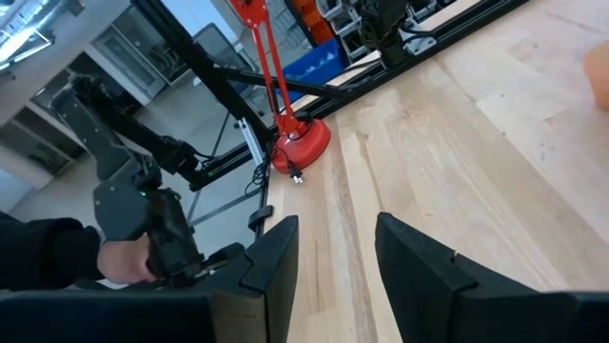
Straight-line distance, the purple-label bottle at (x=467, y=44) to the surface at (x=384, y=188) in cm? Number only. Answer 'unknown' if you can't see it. unknown
